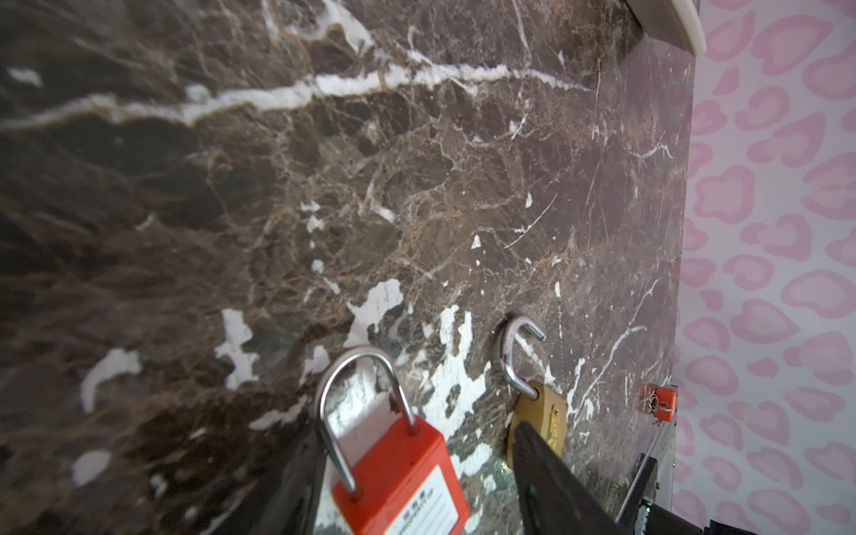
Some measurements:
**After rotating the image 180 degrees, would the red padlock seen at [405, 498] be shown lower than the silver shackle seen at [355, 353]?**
No.

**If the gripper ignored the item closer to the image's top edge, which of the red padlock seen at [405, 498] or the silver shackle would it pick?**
The red padlock.

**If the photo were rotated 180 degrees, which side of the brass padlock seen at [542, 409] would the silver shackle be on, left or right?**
Right.

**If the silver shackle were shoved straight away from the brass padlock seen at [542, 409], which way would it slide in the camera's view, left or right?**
Left.

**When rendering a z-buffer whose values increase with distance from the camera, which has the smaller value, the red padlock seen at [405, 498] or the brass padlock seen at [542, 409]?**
The red padlock.

